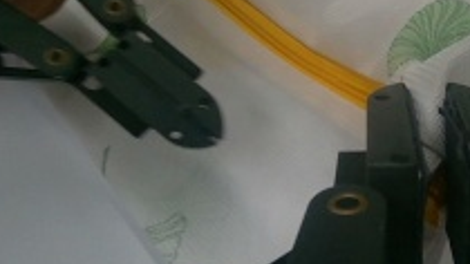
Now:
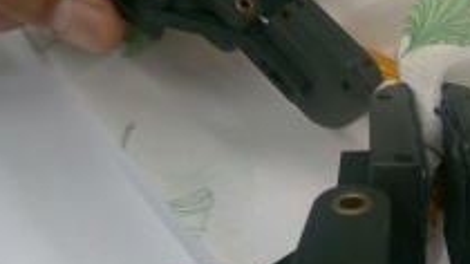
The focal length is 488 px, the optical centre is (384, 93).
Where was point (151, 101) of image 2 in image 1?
hidden
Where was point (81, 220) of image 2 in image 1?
[62, 248]
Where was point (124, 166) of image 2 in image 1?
[103, 189]
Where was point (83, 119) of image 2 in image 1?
[63, 143]
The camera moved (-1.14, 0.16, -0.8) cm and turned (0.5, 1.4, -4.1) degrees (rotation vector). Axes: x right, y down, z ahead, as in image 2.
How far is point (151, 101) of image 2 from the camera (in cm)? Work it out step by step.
In image 1: hidden, so can't triangulate
Estimated depth: about 20.2 cm
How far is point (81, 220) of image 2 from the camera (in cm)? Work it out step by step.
In image 1: (62, 248)
Lens distortion: small
Without the rotation = (62, 248) rotated by (-0.5, -1.4, 4.1) degrees = (33, 231)
Shift in x = 33 - 81 = -48 px
Pixels from centre = 33 - 384 = -351 px
Depth = (focal length * move right - pixels from centre * move ahead) / shift = (488 * (-1.14) - (-351) * (-0.8)) / (-48) = (-556.32 - 280.8) / (-48) = -837.12 / (-48) = 17.4 cm
